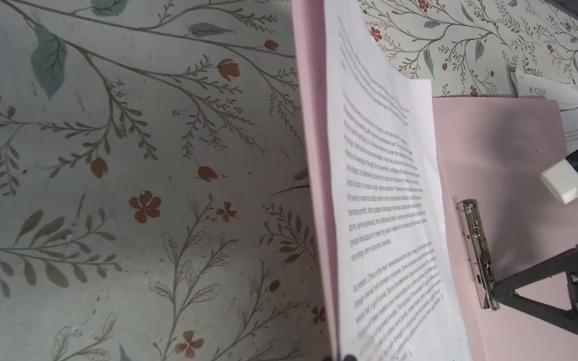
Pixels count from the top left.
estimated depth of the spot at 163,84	22.1 centimetres
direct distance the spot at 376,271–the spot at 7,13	23.4 centimetres
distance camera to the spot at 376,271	11.0 centimetres
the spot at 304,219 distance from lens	23.1 centimetres
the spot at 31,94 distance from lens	19.6 centimetres
